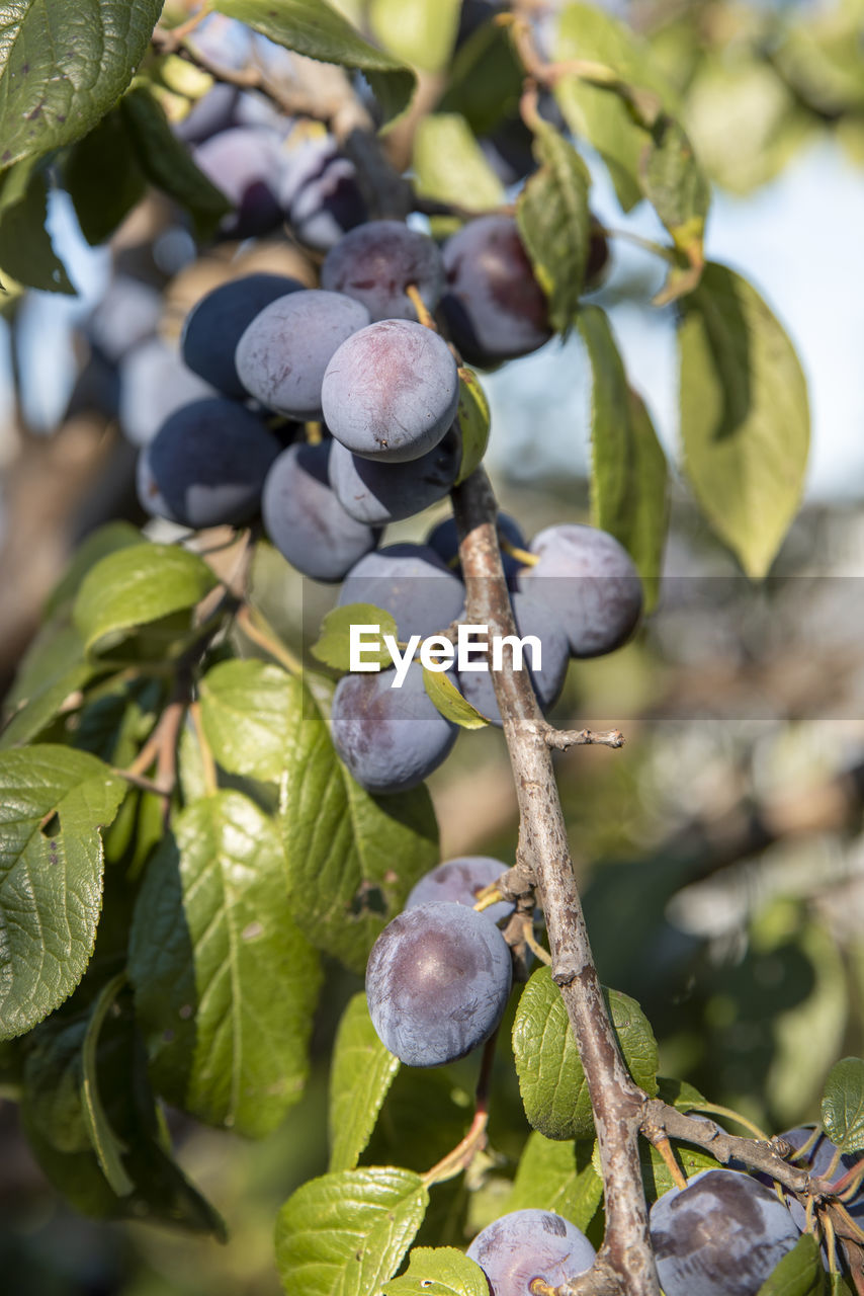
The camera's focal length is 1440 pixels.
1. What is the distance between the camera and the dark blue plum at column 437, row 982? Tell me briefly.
Roughly 11.6 inches.
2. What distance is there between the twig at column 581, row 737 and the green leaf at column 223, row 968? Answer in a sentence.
It's about 5.2 inches.
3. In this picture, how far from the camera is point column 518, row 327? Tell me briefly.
16.0 inches from the camera.
